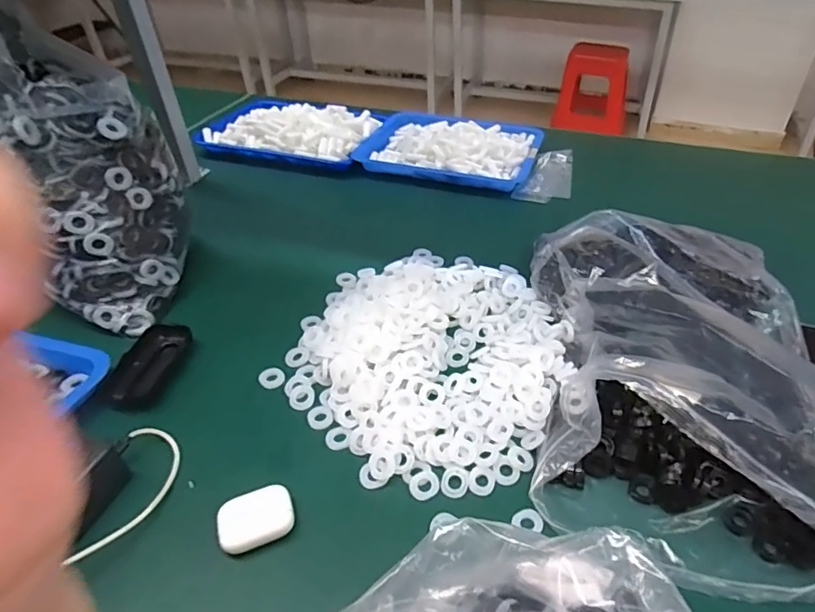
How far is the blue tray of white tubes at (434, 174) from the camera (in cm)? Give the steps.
Edge pixels: (362, 142), (533, 169)
Physical span ≈ 34.1 cm
Span in pixels = sqrt((533 - 362)^2 + (169 - 142)^2) = 173 px
Focal length ≈ 530 px
Distance from the camera = focal length * physical span / span in pixels = 530 * 34.1 / 173 = 104.5 cm
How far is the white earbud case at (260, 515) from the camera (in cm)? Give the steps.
Edge pixels: (217, 534), (293, 506)
Physical span ≈ 6.8 cm
Span in pixels = sqrt((293 - 217)^2 + (534 - 506)^2) = 81 px
Distance from the camera = focal length * physical span / span in pixels = 530 * 6.8 / 81 = 44.5 cm
